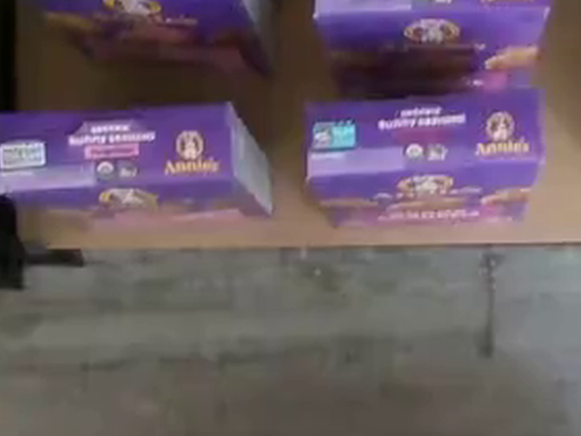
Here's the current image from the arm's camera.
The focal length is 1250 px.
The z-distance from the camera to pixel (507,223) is 91.8cm.
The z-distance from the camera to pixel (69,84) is 97.1cm.
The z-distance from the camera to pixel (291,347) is 99.5cm.
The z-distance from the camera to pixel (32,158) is 75.2cm.
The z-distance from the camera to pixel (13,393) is 101.7cm.
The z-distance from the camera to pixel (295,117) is 94.9cm.
